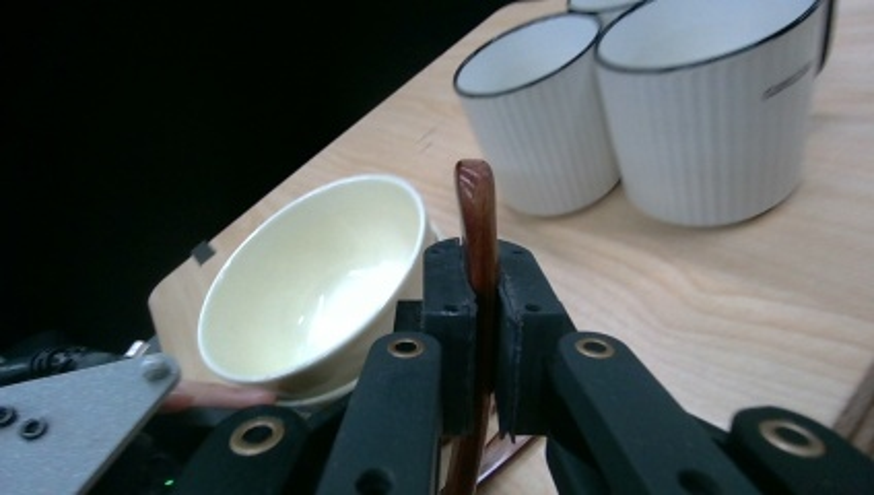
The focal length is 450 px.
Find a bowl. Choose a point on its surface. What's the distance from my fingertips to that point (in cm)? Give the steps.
Where the fingertips would meet: pixel (470, 273), depth ~ 11.2 cm
Bowl: pixel (310, 283), depth ~ 25.9 cm
Forward = object depth - fingertip depth = 25.9 - 11.2 = 14.7 cm
Right of the fingertips ~ -8.1 cm
Down from the fingertips ~ 1.5 cm
Distance = sqrt(forward**2 + right**2 + down**2) = sqrt(14.7**2 + (-8.1)**2 + 1.5**2) = 16.9 cm
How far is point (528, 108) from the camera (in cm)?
23.0
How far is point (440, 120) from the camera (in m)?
0.463
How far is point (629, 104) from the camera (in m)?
0.201
